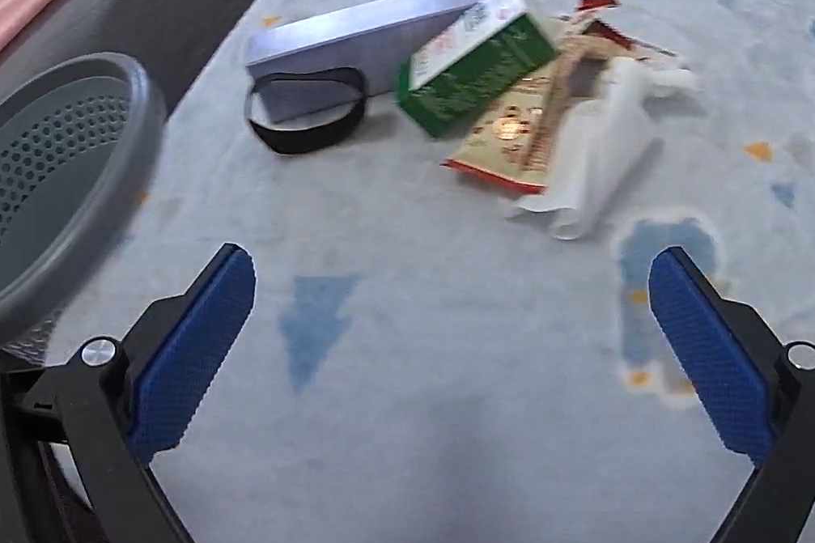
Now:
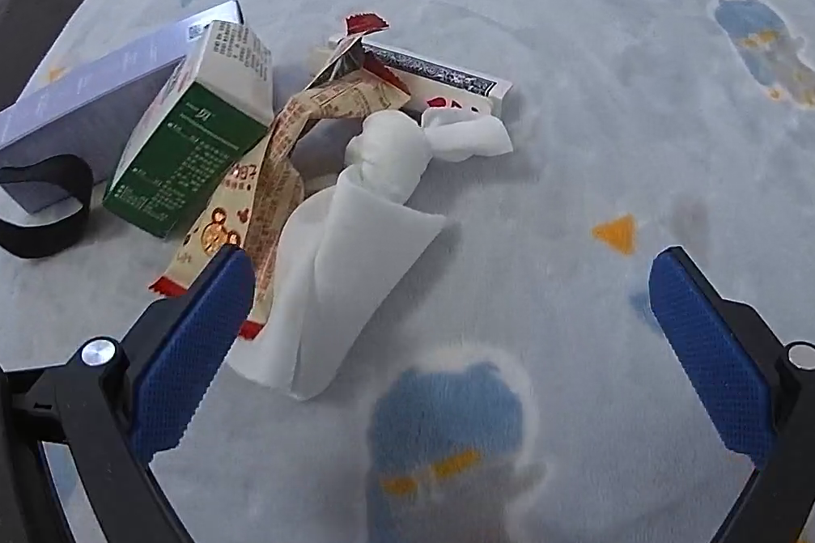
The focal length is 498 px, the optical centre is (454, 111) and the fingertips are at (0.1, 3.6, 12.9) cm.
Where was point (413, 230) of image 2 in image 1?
[644, 134]
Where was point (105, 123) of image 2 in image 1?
[383, 48]
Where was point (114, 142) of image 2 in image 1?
[391, 64]
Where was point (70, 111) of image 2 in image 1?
[352, 34]
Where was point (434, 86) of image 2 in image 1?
[640, 50]
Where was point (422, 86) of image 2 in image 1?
[635, 48]
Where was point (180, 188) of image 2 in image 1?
[474, 93]
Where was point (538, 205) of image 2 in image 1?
[710, 131]
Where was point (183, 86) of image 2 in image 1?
[506, 16]
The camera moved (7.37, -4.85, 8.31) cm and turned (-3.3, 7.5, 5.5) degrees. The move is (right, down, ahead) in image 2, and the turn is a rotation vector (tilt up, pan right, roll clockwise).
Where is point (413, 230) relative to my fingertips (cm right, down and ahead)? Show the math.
Match in image 1: (644, 134)
Lens distortion: too large to triangulate
Depth ≈ 15.1 cm
Right of the camera = (x - centre x) × depth / focal length = (413 - 454) × 15.1 / 498 = -1.2 cm
Down from the camera = (y - centre y) × depth / focal length = (230 - 111) × 15.1 / 498 = 3.6 cm
Offset = (right, down, depth) - fingertips = (-1.2, 3.6, 15.1) - (0.1, 3.6, 12.9) = (-1.3, 0.0, 2.2) cm
Between the fingers? no
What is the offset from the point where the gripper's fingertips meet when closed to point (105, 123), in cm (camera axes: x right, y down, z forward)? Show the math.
Match in image 1: (383, 48)
Lens distortion: too large to triangulate
Depth ≈ 17.4 cm
Right of the camera ≈ -14.8 cm
Down from the camera ≈ 0.5 cm
Offset = (right, down, depth) - fingertips = (-14.8, 0.5, 17.4) - (0.1, 3.6, 12.9) = (-14.9, -3.1, 4.5) cm
Between the fingers? no
